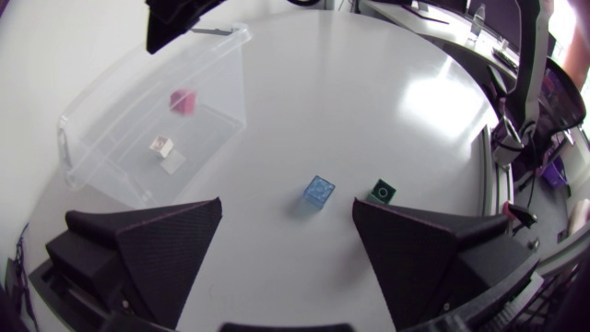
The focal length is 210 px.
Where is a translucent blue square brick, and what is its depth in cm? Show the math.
Position in the image: (320, 188)
Edge pixels: (311, 202), (325, 180)
Apparent size = sqrt((325 - 311)^2 + (202 - 180)^2) = 26 px
Physical size: about 3.5 cm
Depth = focal length * physical size / apparent size = 210 * 3.5 / 26 = 28.3 cm
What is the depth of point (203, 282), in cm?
21.5
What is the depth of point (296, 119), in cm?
37.3
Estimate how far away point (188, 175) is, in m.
0.31
